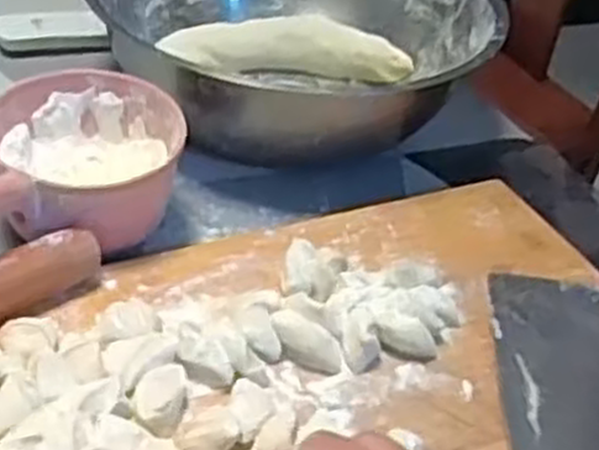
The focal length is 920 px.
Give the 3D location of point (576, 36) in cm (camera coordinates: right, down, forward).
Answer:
(40.6, -27.9, 141.9)

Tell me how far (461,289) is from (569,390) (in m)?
0.085

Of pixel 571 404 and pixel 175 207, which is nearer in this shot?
pixel 571 404

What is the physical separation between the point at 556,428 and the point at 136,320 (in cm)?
22.1

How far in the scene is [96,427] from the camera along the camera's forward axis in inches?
16.51

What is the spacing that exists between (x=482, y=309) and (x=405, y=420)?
101mm

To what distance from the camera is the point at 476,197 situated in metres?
0.637

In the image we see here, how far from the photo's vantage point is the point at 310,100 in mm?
578

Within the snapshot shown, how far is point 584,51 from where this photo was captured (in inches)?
55.60

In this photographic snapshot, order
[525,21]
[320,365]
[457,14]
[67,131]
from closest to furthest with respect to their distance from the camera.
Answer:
[320,365] < [67,131] < [457,14] < [525,21]

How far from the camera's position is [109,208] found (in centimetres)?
51.0

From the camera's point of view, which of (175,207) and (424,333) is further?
(175,207)

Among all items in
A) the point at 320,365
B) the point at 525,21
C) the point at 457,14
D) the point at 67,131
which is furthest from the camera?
the point at 525,21

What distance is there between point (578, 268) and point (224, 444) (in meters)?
0.278

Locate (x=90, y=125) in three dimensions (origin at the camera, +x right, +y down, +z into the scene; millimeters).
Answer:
(-136, -64, 590)

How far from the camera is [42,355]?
0.445 metres

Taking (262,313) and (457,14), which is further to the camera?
(457,14)

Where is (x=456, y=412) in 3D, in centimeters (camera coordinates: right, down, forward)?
(8.0, 9.7, 48.6)

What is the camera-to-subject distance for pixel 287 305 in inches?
19.67

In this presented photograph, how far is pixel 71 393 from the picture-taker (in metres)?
0.431

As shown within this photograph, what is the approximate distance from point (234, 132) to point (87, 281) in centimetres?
15.6

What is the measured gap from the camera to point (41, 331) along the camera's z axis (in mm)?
454

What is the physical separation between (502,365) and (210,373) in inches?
6.38
